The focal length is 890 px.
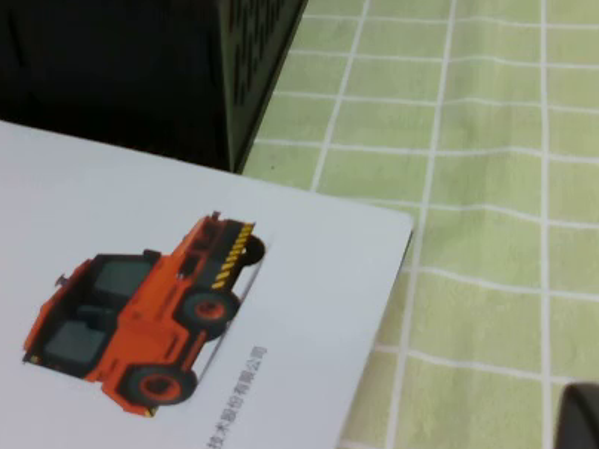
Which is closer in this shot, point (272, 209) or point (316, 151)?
point (272, 209)

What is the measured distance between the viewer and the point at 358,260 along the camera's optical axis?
0.322 metres

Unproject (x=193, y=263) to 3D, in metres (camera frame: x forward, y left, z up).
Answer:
(0.320, 0.038, -0.014)

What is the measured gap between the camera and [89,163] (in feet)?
1.188

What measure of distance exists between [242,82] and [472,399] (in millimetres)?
163

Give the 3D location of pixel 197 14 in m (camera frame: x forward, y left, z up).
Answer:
(0.328, 0.038, 0.078)

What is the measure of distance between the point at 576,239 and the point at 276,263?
0.126 meters

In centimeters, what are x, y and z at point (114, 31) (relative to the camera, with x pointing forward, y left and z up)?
(33.9, 7.1, 7.4)

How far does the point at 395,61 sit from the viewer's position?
1.526ft

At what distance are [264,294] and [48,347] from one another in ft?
0.244

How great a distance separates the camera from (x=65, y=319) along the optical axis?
302mm

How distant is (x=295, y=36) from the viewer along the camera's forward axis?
1.604 feet

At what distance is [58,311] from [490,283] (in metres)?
0.160

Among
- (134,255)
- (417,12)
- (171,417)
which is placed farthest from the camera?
(417,12)

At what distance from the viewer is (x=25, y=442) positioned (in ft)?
0.877

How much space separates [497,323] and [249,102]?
0.148m

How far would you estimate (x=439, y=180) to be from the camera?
0.392 meters

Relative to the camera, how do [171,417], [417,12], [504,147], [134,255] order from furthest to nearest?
[417,12] > [504,147] > [134,255] > [171,417]

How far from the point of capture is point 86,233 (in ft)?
1.093

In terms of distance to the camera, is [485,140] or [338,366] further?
[485,140]

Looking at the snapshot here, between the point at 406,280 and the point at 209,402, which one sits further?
the point at 406,280

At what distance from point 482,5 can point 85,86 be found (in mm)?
248

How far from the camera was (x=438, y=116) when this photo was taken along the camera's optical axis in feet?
1.402
